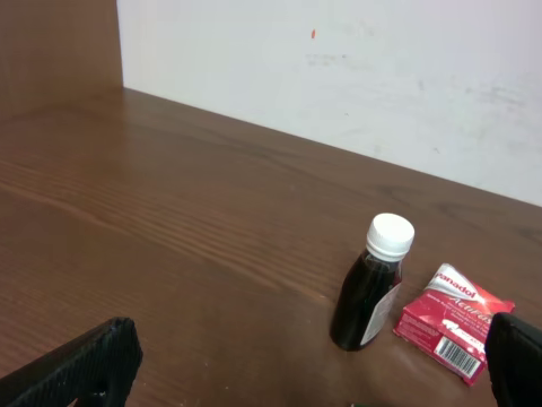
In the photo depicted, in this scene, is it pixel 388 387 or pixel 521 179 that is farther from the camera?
pixel 521 179

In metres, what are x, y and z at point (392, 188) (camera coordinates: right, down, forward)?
(0.179, -0.022, 0.525)

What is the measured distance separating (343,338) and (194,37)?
0.543m

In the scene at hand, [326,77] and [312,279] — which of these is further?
[326,77]

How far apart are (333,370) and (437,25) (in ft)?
1.511

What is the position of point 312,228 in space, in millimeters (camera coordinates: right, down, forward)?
(48, 29, 419)

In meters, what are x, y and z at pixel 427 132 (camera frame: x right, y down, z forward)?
(0.244, -0.110, 0.550)

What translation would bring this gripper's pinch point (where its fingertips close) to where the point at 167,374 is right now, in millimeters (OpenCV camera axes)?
(-78, 84, 164)

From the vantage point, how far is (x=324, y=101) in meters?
0.588

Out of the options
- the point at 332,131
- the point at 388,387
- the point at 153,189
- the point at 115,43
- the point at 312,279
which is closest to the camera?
the point at 388,387

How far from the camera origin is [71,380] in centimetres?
7.3

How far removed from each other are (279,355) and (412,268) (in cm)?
18.4

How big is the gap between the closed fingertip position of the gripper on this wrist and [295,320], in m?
0.223

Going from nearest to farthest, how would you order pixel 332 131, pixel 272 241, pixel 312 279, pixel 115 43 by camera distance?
pixel 312 279
pixel 272 241
pixel 332 131
pixel 115 43

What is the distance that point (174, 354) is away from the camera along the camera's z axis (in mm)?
272

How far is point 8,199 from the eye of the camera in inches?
15.82

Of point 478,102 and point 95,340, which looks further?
point 478,102

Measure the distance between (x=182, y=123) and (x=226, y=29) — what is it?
0.166 m

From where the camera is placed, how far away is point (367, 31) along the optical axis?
20.39 inches

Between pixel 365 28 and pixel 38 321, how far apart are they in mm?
513

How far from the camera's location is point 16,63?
53.5cm

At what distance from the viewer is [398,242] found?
23.3 cm

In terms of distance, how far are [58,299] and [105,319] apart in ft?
0.148

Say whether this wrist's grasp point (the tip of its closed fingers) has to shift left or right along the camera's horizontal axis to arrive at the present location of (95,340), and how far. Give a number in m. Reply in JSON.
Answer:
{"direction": "left", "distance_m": 0.045}

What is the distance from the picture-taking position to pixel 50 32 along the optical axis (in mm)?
562

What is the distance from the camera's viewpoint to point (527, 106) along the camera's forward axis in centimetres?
48.1

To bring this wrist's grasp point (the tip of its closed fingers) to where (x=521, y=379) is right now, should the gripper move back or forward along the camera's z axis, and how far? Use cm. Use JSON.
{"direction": "back", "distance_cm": 1.9}
